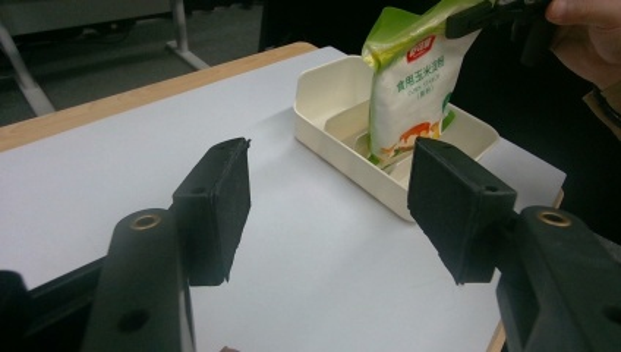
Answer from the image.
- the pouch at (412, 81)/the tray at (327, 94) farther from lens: The tray.
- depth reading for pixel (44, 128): 40.9cm.
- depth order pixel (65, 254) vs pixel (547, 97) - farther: Pixel (547, 97).
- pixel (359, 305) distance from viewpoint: 29.5cm.
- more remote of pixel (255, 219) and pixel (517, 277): Pixel (255, 219).
